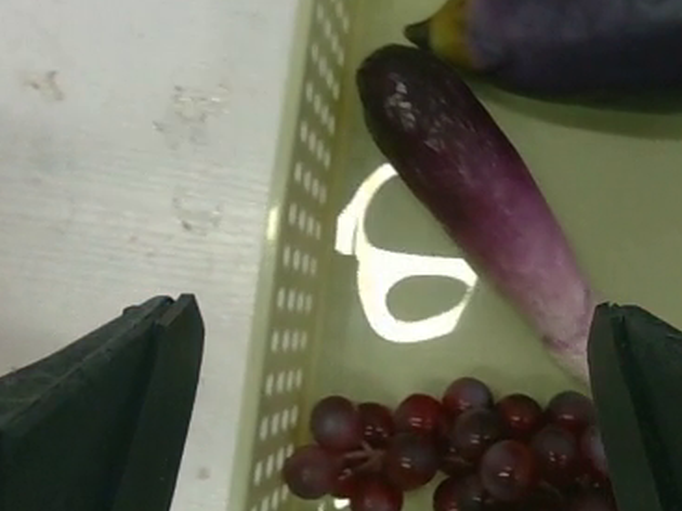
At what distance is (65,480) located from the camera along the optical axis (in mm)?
95

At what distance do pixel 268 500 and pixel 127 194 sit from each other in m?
0.15

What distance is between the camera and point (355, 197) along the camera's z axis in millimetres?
354

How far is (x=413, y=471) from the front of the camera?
0.984 ft

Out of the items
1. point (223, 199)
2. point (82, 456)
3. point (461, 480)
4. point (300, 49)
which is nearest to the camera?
point (82, 456)

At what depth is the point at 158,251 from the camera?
1.191 ft

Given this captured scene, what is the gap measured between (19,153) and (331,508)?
0.687 ft

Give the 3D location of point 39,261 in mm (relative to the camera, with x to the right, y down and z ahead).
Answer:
(-132, 2, 368)

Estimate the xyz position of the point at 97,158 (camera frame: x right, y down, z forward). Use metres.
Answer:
(-0.108, -0.044, 0.370)

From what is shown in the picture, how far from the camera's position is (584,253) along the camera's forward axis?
34.1cm

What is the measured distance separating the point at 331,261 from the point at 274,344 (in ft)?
0.26

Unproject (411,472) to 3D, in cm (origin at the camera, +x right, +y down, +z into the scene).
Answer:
(2.7, 8.0, 30.0)

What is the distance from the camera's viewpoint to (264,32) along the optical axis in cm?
36.8

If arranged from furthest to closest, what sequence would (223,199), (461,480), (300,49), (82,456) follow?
(223,199) > (461,480) > (300,49) > (82,456)

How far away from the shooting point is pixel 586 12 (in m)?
0.29

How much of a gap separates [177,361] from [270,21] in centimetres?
26.0

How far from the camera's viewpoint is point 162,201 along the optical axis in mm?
365

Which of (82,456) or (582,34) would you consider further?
(582,34)

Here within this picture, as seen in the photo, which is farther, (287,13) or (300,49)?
(287,13)

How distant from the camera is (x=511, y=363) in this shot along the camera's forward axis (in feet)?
1.12

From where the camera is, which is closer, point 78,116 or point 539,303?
point 539,303

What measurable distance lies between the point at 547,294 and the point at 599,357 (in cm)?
17.6

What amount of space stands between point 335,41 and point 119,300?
0.15 metres
